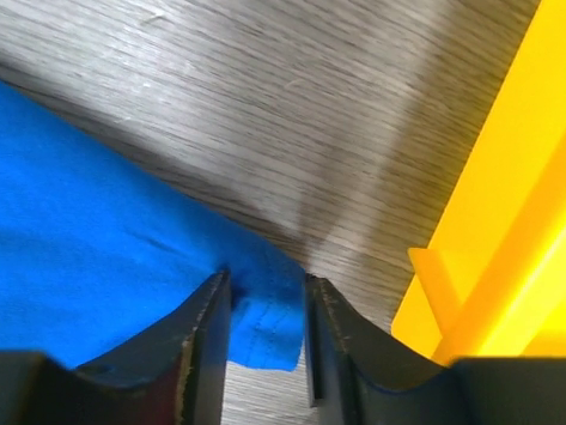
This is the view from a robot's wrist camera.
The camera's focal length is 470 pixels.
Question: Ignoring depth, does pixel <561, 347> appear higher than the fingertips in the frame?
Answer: no

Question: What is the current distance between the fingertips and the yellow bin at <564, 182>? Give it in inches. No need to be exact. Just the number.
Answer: 4

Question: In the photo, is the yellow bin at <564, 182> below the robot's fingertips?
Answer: no

